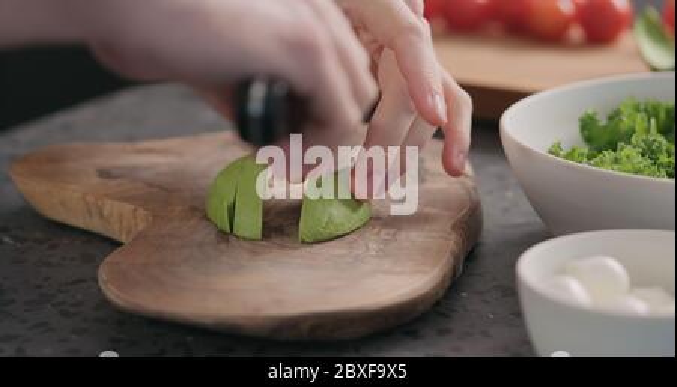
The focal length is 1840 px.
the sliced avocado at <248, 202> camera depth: 108.8 centimeters.
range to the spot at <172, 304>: 98.1 centimeters.
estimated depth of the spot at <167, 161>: 124.4 centimeters.
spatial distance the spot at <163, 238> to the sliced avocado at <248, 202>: 5.5 centimeters.
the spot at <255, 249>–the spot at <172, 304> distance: 9.8 centimeters.
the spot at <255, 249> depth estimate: 106.6 centimeters.
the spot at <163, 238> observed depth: 108.2 centimeters.
